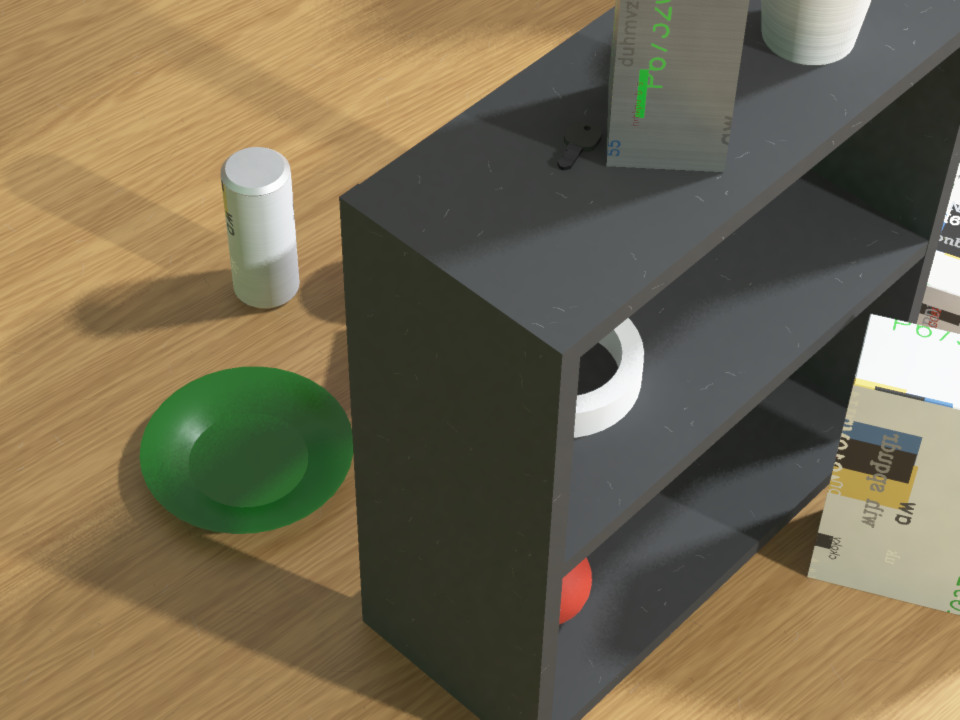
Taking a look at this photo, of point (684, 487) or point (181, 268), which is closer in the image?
point (684, 487)

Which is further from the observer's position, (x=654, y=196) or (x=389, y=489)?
(x=389, y=489)

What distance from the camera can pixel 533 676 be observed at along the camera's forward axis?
1.260 m

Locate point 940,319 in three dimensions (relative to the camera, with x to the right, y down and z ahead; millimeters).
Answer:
(352, -31, 1527)

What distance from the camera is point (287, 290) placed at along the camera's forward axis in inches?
62.66

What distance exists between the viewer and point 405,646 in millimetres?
1379

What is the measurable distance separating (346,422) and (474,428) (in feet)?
1.258

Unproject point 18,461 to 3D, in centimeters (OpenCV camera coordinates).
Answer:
(-34.6, 7.6, 149.7)

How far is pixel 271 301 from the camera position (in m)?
1.591

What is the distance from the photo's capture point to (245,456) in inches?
58.98

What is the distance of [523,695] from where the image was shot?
1.286 meters

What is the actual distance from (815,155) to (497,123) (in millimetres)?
181

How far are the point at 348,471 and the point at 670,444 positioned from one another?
13.23 inches

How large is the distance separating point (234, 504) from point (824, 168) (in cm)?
49.0

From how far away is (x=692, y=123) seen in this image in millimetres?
1083

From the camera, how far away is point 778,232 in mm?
1362

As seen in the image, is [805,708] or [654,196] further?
[805,708]
